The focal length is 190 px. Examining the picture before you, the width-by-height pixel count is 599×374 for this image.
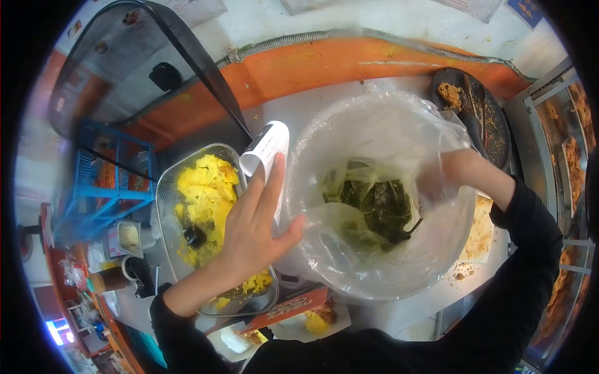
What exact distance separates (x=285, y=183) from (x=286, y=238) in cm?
6.1

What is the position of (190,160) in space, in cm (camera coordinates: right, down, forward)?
(-27.7, -8.0, 38.1)

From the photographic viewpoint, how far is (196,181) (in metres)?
0.403

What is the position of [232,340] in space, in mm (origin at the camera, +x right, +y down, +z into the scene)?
(-212, 404, 385)

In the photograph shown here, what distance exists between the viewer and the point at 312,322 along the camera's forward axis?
37.4 centimetres

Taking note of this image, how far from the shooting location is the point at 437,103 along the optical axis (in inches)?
15.38

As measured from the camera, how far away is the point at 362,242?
0.330 meters

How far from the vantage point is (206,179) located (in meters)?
0.407

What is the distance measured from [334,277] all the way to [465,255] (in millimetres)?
444

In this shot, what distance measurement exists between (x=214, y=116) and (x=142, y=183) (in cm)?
38.0

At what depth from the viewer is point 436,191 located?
19.7cm

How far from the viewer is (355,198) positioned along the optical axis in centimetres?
42.0

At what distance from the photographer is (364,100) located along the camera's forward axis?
0.216m

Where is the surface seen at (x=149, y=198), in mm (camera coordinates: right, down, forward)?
(-492, 11, 438)

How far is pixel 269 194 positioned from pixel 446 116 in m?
0.273

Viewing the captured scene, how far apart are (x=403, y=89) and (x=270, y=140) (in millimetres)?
489

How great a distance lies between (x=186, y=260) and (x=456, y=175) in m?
0.584

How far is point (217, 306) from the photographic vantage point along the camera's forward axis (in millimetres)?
365
